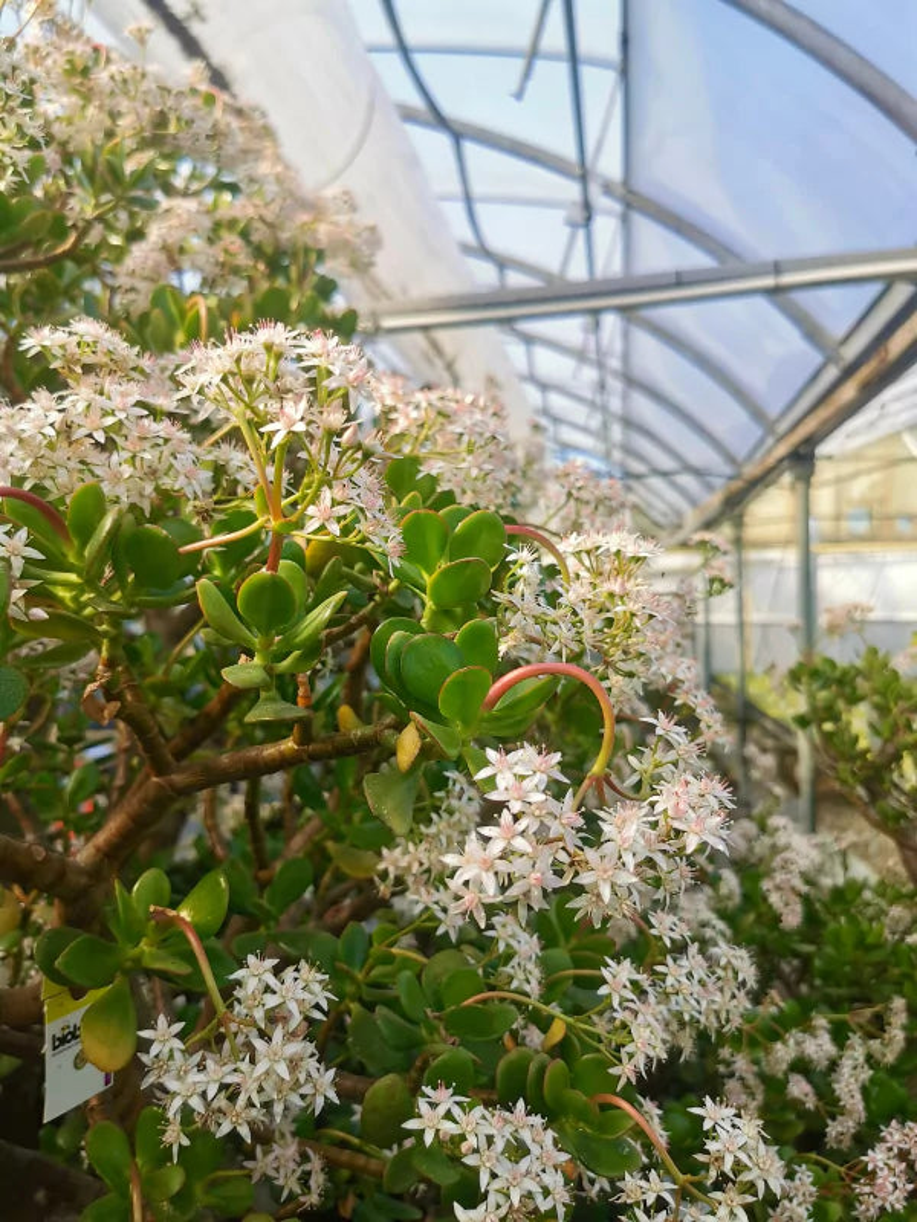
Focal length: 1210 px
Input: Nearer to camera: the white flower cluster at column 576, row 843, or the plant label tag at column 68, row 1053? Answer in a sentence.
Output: For the white flower cluster at column 576, row 843 versus the plant label tag at column 68, row 1053, closer to the camera is the white flower cluster.
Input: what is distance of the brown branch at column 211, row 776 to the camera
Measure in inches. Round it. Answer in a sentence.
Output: The brown branch at column 211, row 776 has a depth from the camera of 16 inches.
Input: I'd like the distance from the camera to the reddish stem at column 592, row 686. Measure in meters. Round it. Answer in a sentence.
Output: Measured from the camera, the reddish stem at column 592, row 686 is 0.34 meters away.
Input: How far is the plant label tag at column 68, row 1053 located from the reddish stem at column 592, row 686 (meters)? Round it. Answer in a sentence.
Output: Going straight from the plant label tag at column 68, row 1053 to the reddish stem at column 592, row 686 covers 0.22 meters.
